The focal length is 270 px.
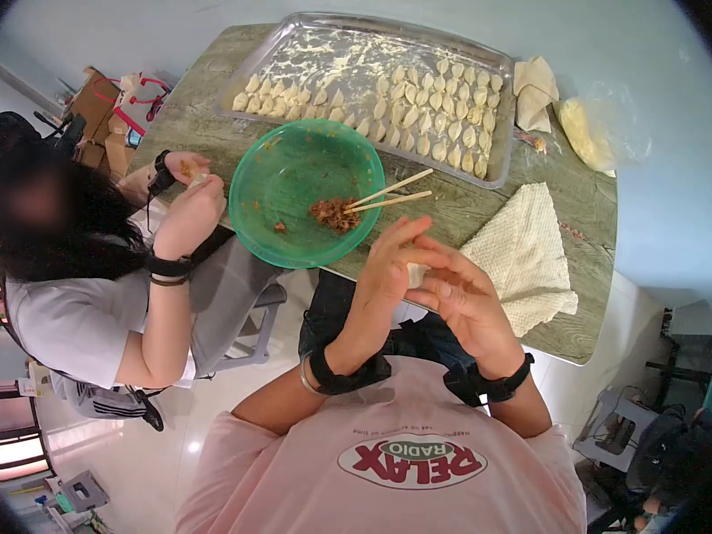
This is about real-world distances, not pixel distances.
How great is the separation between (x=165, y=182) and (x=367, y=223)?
0.42 meters

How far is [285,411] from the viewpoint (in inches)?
10.68

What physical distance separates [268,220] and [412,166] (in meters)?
0.27

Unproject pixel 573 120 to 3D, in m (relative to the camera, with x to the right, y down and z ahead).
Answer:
(0.489, -0.316, 0.393)

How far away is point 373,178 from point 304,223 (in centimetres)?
14.4

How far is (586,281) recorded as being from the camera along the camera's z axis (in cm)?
40.0

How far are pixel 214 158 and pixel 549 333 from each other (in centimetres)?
74.4

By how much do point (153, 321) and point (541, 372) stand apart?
60.00 inches

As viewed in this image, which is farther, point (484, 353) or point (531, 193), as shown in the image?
point (531, 193)

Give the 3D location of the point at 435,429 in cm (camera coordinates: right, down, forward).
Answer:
(8.1, 16.4, 23.3)

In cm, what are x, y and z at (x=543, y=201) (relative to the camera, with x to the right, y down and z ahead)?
(35.3, -11.9, 41.5)

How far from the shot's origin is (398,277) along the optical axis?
22.1 cm

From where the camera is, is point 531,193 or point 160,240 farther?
point 531,193

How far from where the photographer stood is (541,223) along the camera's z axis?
1.346 ft

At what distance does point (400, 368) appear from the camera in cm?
37.2

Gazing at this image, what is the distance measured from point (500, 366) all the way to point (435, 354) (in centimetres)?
18.1

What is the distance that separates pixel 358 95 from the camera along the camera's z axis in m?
0.47

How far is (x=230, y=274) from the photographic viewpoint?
600 millimetres

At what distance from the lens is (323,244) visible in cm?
44.3

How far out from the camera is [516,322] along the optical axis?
1.280ft
